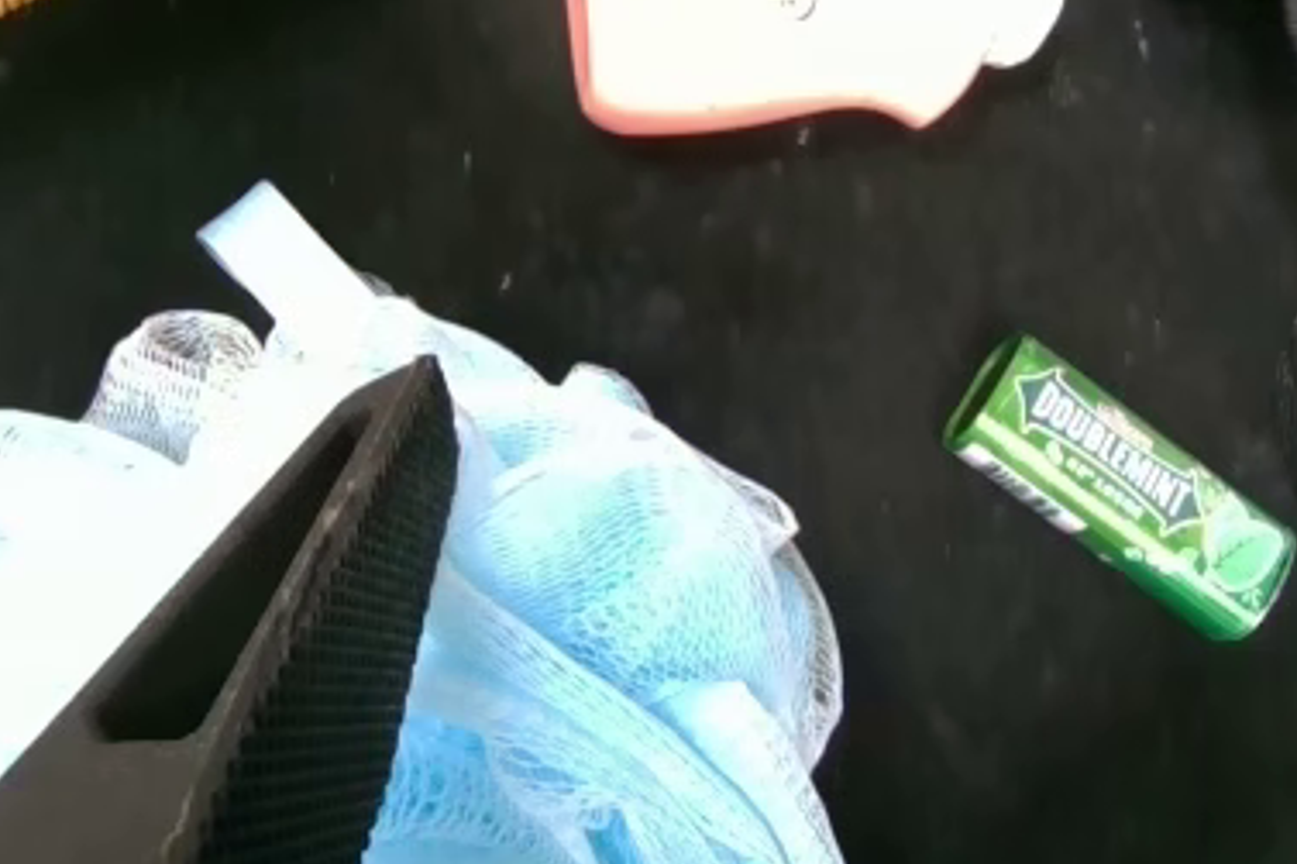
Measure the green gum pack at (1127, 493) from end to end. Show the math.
Actual span ≈ 8.3 cm
Opposite edges: (975, 383), (1273, 599)
Apparent span = √((1273 - 975)² + (599 - 383)²) = 368 px
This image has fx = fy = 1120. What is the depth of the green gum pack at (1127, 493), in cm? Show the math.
Depth = focal length × actual span / apparent span = 1120 × 8.3 / 368 = 25.3 cm
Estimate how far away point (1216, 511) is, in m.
0.248
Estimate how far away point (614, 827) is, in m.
0.125
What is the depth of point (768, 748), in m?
0.140
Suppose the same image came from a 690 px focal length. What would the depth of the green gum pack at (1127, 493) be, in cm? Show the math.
Depth = focal length × actual span / apparent span = 690 × 8.3 / 368 = 15.6 cm
